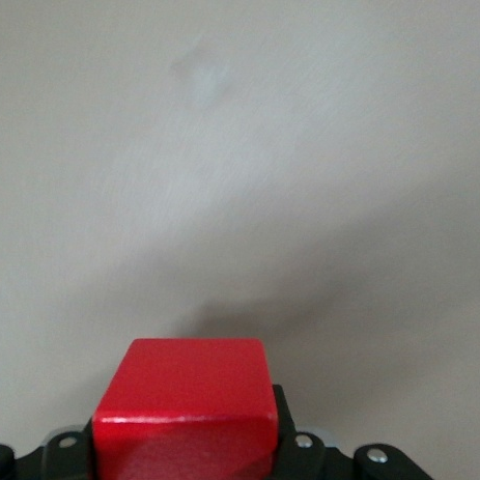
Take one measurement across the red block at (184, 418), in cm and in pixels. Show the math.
True size: about 5.0 cm
Endpoints: (93, 418), (277, 418)
Size in pixels = 277 - 93 = 184 px
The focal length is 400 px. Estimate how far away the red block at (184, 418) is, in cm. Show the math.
Depth = focal length * true size / size in pixels = 400 * 5.0 / 184 = 10.9 cm
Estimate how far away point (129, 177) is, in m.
0.217
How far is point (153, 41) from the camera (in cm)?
20.9
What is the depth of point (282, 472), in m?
0.098
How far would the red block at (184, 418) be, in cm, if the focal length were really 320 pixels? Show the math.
Depth = focal length * true size / size in pixels = 320 * 5.0 / 184 = 8.7 cm
